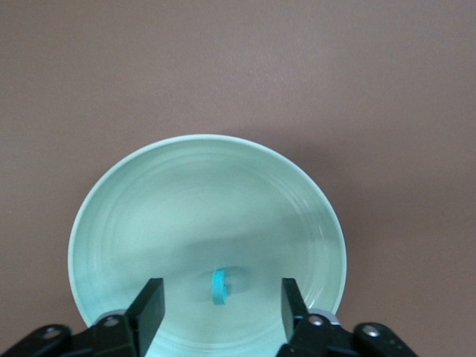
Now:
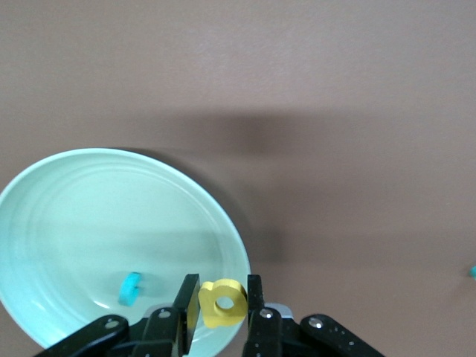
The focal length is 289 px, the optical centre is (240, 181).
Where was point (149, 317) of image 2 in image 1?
on the gripper
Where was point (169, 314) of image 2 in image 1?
on the gripper
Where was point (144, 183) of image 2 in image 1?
[214, 169]
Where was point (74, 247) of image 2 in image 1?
[152, 259]
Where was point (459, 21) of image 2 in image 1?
out of view
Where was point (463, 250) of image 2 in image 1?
out of view
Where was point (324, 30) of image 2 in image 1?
out of view
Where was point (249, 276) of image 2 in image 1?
on the gripper
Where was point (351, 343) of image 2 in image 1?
on the gripper
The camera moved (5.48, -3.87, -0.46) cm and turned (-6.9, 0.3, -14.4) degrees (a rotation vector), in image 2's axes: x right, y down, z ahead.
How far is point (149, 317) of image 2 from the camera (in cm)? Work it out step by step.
In image 1: it moves with the camera, so can't triangulate
Estimated depth: about 12.1 cm
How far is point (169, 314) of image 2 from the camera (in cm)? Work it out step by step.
In image 1: it moves with the camera, so can't triangulate
Estimated depth: about 11.6 cm
